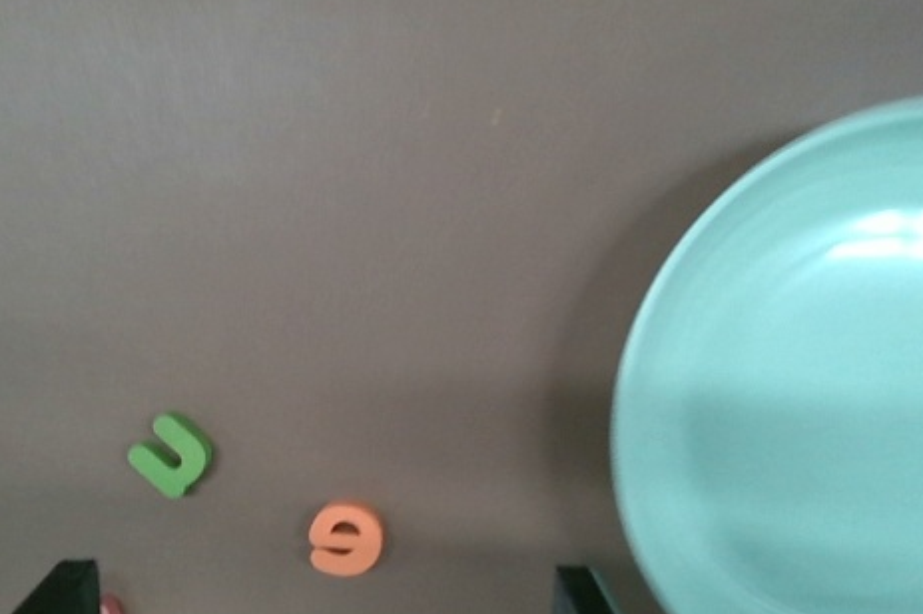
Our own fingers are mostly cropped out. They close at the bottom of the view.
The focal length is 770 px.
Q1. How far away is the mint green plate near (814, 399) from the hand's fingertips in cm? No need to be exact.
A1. about 18 cm

